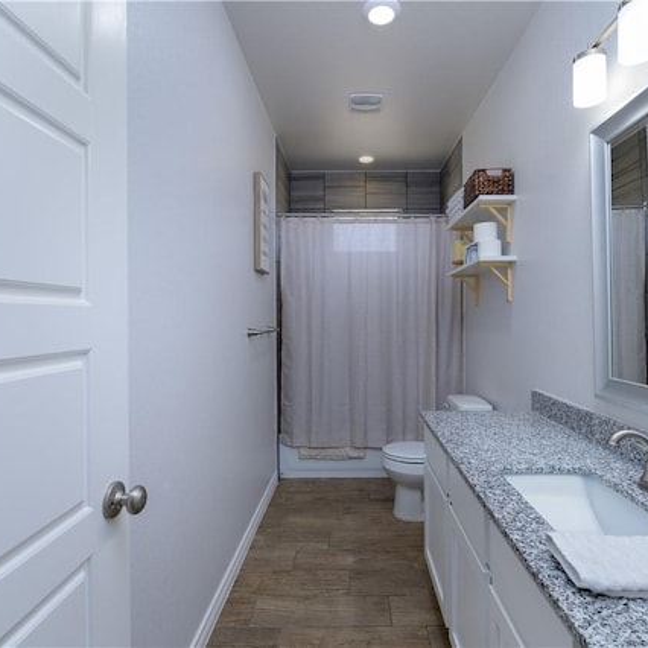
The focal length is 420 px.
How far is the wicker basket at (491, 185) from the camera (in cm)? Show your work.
Opposite edges: (463, 190), (514, 176)
True span: about 25.8 cm
Span in pixels = sqrt((514 - 463)^2 + (190 - 176)^2) = 53 px
Distance from the camera = focal length * true span / span in pixels = 420 * 25.8 / 53 = 204.5 cm
